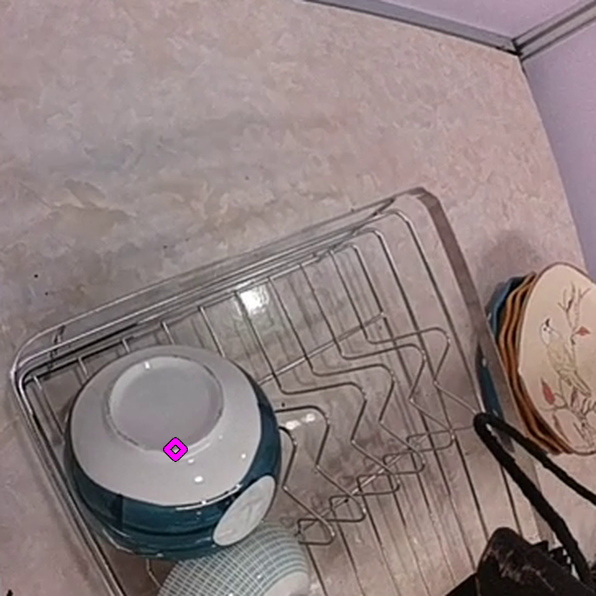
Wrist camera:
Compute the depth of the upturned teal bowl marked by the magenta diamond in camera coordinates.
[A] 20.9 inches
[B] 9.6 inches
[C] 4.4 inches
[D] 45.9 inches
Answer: B
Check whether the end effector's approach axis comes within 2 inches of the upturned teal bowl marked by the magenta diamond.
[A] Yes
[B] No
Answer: B
